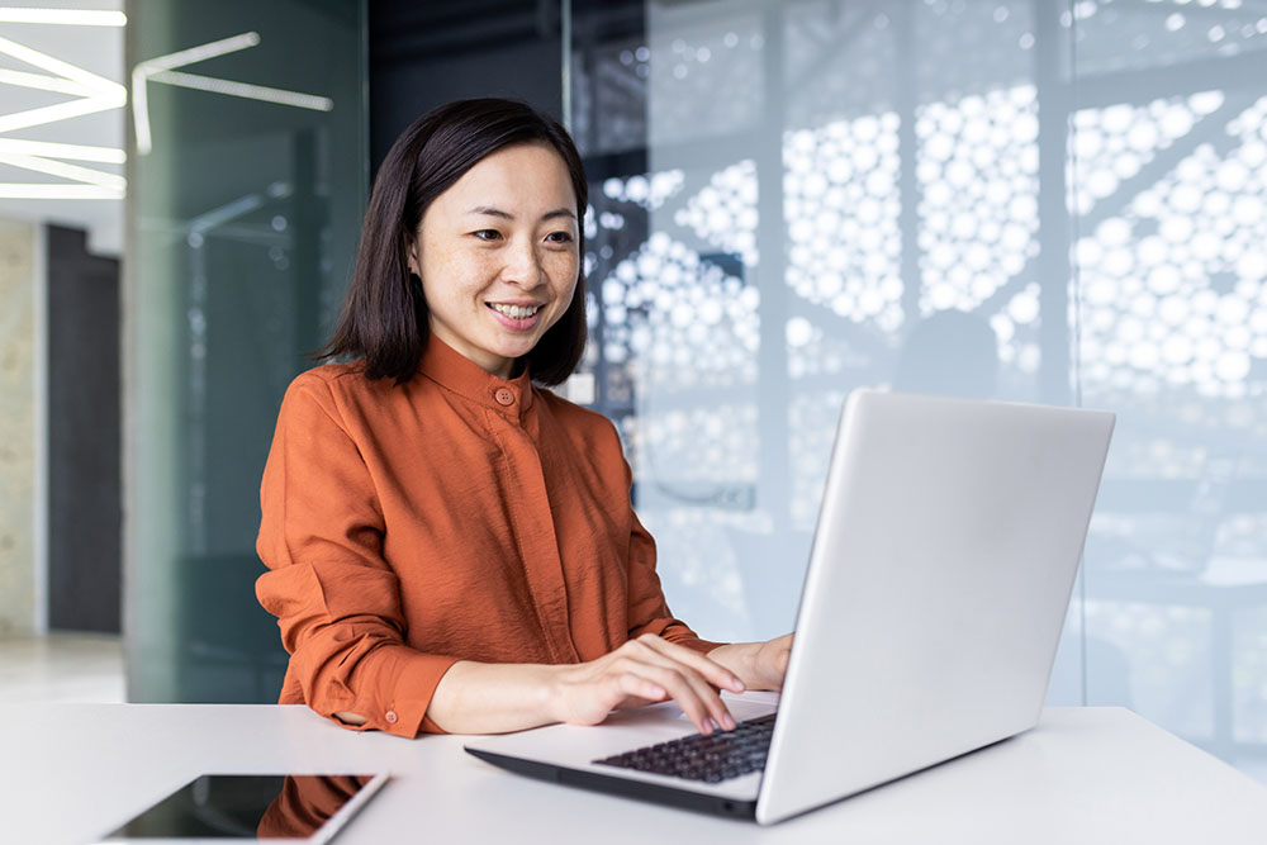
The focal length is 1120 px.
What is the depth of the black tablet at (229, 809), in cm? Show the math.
Opposite edges: (103, 841), (388, 776)
Actual span ≈ 19.3 cm
Apparent span = √((388 − 103)² + (841 − 776)²) = 292 px
Depth = focal length × actual span / apparent span = 1120 × 19.3 / 292 = 74.0 cm
